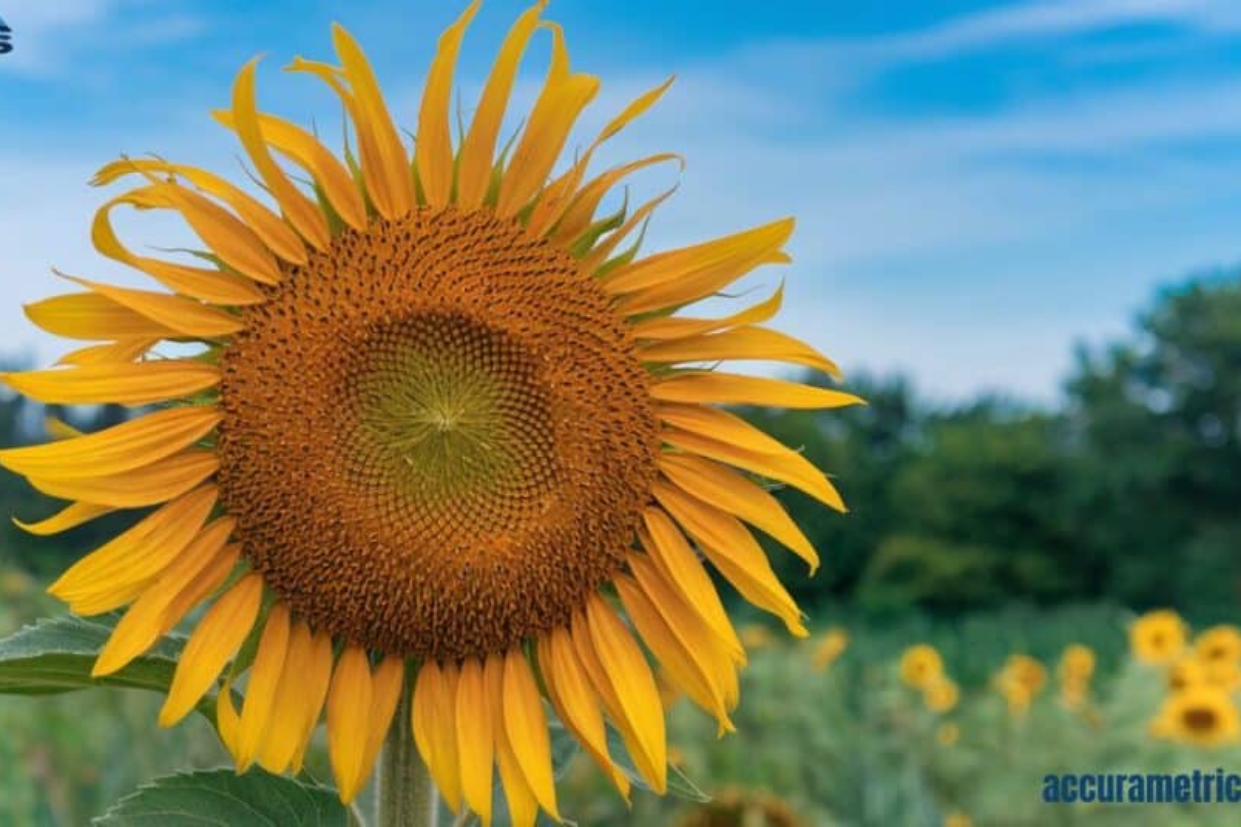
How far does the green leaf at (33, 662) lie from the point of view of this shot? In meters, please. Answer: 0.717 meters
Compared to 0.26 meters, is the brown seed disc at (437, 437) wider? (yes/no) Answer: No
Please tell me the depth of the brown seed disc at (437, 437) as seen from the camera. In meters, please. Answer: 0.763 meters
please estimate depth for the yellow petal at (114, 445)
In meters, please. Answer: 0.732 meters
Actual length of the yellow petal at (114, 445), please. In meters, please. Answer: 0.069 meters
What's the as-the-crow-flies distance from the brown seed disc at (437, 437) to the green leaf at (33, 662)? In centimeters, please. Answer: 14.5 centimeters
